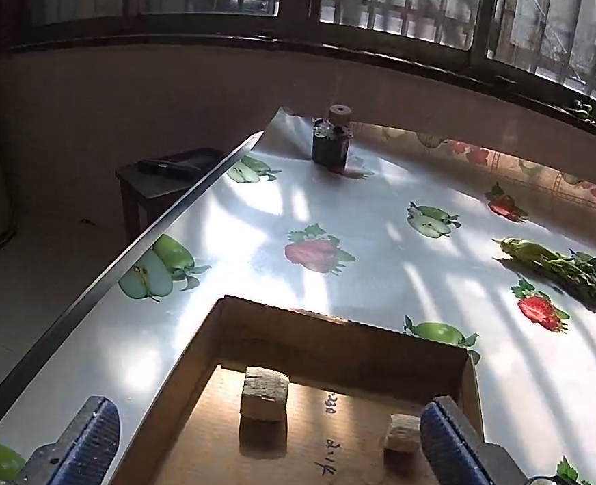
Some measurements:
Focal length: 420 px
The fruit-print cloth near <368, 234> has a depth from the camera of 50.3 cm.
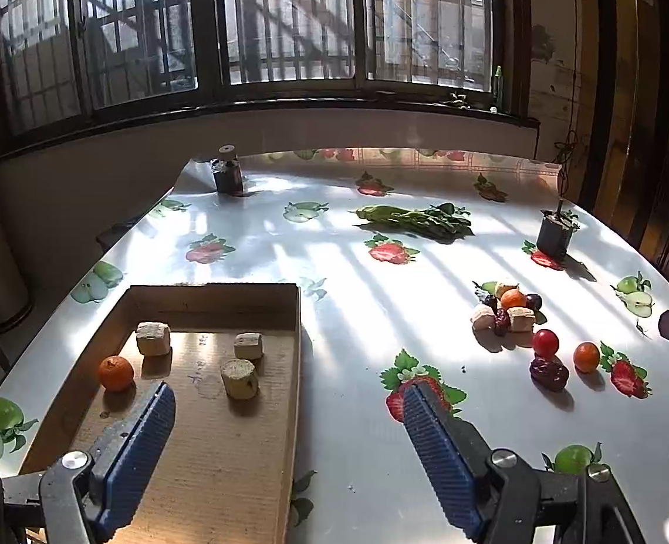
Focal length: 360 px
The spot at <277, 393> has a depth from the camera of 30.0 cm.
